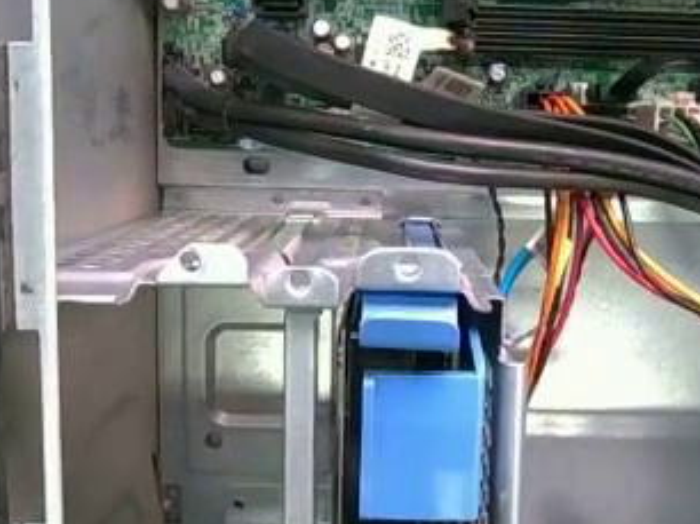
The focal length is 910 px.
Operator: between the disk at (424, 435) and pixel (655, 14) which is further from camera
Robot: I'd go with pixel (655, 14).
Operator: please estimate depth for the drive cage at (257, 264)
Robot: The camera is 15.9 cm from the drive cage at (257, 264).
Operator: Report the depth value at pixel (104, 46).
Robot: It's 24.4 cm away.
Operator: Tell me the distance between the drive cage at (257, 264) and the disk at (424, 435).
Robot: Just about 4.1 cm.
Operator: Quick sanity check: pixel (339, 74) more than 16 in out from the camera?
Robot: No
